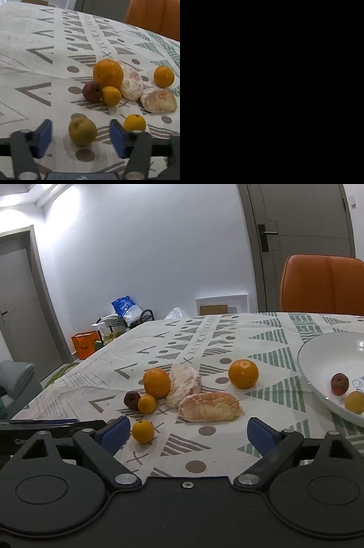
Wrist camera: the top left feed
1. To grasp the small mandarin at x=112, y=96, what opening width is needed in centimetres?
2.6 cm
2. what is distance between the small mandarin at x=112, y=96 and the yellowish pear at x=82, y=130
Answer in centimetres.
8.3 cm
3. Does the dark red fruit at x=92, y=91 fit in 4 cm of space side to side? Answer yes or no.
yes
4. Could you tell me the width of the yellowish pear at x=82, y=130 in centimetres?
2.8 cm
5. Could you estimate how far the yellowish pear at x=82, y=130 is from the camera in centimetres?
14.9 cm
